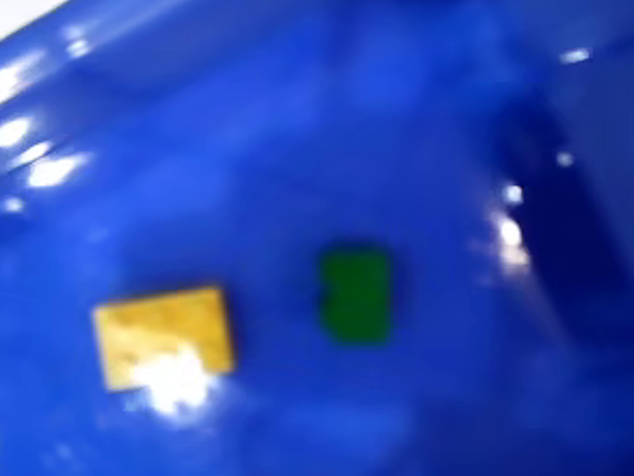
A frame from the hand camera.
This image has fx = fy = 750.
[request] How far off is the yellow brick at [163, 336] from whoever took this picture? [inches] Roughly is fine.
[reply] 6
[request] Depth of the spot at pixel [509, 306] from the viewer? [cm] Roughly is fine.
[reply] 15
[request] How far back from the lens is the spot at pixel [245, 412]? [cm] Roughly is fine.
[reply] 16
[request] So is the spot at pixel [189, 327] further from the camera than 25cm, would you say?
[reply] No.
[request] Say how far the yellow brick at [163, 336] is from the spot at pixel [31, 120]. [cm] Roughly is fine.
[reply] 5
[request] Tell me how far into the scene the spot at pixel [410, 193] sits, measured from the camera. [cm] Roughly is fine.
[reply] 15
